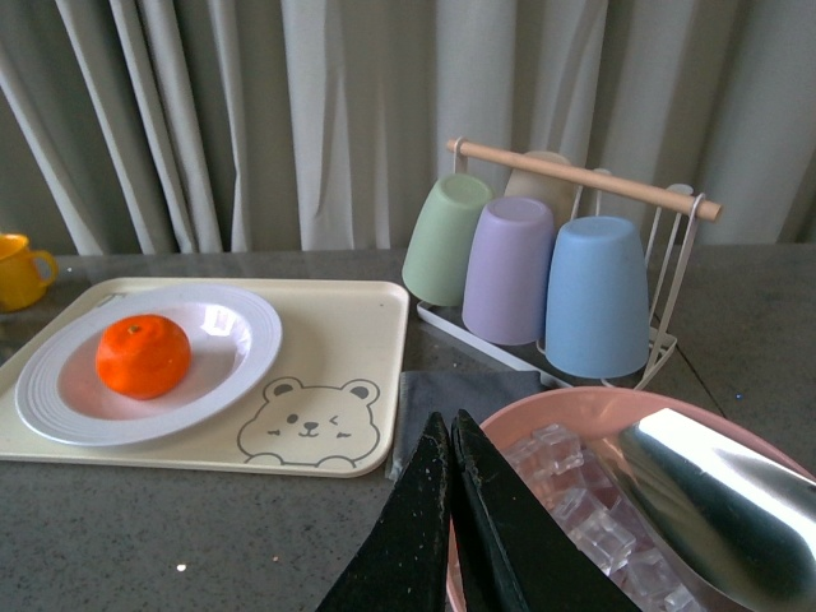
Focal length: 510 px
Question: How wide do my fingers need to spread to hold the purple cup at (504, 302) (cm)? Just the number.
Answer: 6.2

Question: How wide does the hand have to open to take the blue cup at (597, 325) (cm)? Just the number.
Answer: 6.9

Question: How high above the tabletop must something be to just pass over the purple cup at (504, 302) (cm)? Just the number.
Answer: 15.6

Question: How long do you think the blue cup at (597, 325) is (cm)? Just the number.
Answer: 11.9

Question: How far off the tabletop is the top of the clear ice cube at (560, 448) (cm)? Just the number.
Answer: 7.9

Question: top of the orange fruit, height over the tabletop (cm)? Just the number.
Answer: 6.4

